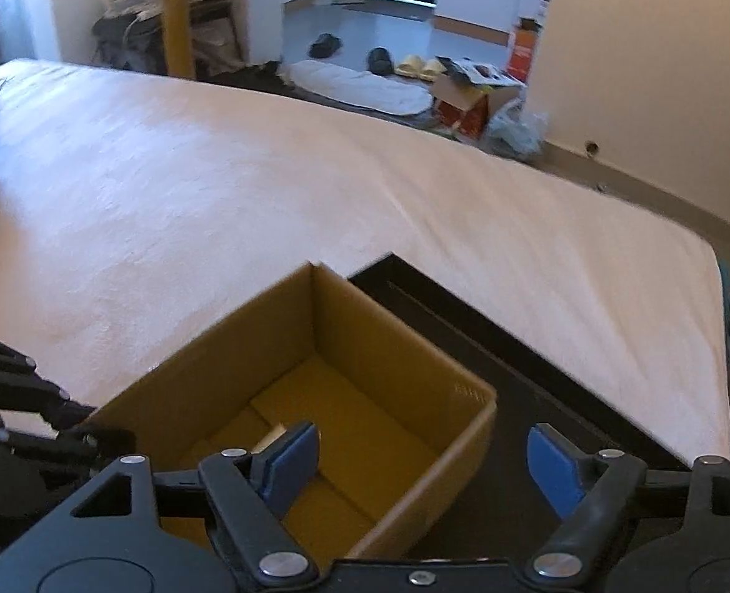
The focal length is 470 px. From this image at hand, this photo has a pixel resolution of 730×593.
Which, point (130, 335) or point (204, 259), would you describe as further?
point (204, 259)

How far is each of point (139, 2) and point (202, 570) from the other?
1.816 m

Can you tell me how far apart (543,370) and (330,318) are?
7.07 inches

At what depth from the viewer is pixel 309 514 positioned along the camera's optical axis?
27.8cm

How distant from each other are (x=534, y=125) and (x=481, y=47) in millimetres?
1188

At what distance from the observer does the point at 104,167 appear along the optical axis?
57.9 cm

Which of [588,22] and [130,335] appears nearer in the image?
[130,335]

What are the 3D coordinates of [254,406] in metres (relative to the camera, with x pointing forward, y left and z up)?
(0.322, 0.080, -0.077)

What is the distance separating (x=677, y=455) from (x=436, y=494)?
21.1 centimetres

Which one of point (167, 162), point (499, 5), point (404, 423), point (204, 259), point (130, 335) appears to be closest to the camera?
point (404, 423)

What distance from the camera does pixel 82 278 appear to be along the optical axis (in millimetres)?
430

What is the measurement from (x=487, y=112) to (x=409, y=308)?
118.8 cm

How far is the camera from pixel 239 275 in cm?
44.2

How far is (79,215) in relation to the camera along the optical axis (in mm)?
505

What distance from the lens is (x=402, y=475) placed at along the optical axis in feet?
0.964

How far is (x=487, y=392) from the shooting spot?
0.240 meters

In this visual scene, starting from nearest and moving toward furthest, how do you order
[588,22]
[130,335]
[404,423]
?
[404,423] < [130,335] < [588,22]

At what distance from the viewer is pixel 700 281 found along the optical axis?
0.448 meters

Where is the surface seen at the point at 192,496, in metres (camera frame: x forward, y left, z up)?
(0.081, 0.035, -0.038)

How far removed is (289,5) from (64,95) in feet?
6.894

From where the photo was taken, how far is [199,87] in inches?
29.20

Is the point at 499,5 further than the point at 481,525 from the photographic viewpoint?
Yes

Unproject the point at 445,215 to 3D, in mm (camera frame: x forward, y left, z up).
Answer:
(513, -89, 91)
